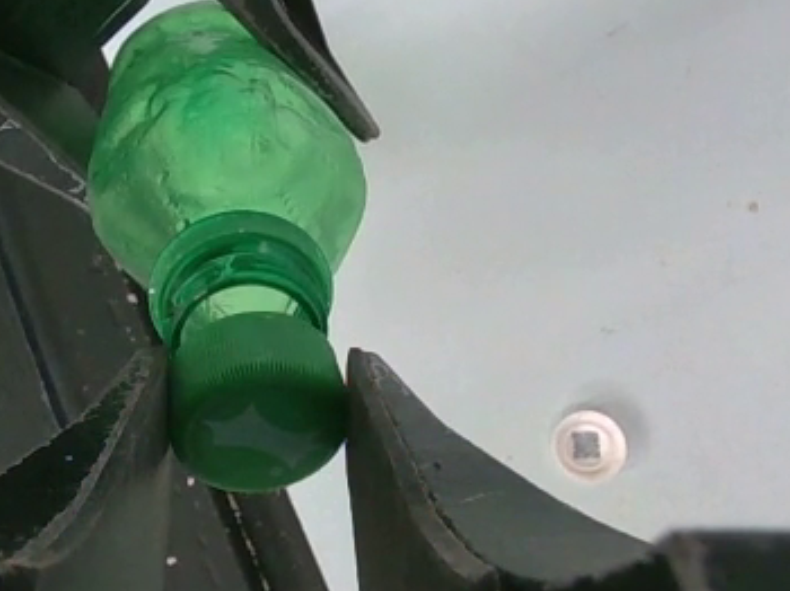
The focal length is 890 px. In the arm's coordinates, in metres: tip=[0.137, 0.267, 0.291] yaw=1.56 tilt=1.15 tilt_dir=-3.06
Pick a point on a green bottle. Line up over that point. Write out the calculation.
Green bottle: at (229, 188)
Going straight down, the gripper lands at: (260, 371)
Error right in the picture ≈ -0.011 m
Error up in the picture ≈ 0.041 m
Picture right, in the arm's axes = (cos(yaw), sin(yaw)) = (cos(1.56), sin(1.56)) = (0.011, 1.000)
Picture up, in the arm's axes = (-sin(yaw), cos(yaw)) = (-1.000, 0.011)
Move = error right × picture right + error up × picture up = -0.011 × (0.011, 1.000) + 0.041 × (-1.000, 0.011) = (-0.041, -0.011) m
New position = tip + move = (0.137, 0.267) + (-0.041, -0.011) = (0.096, 0.256) m
Length of the move = √((-0.041)² + (-0.011)²) = 0.042 m
Lined up already (within 0.02 m)? 0.042 ≥ 0.02, so no
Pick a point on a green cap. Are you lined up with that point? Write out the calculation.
Green cap: at (260, 395)
Going straight down, the gripper lands at: (260, 371)
Error right in the picture ≈ 0.004 m
Error up in the picture ≈ -0.006 m
Picture right, in the arm's axes = (cos(yaw), sin(yaw)) = (cos(1.56), sin(1.56)) = (0.011, 1.000)
Picture up, in the arm's axes = (-sin(yaw), cos(yaw)) = (-1.000, 0.011)
Move = error right × picture right + error up × picture up = 0.004 × (0.011, 1.000) + (-0.006) × (-1.000, 0.011) = (0.006, 0.004) m
New position = tip + move = (0.137, 0.267) + (0.006, 0.004) = (0.143, 0.271) m
Length of the move = √(0.006² + 0.004²) = 0.007 m
Lined up (within 0.02 m)? 0.007 < 0.02, so yes
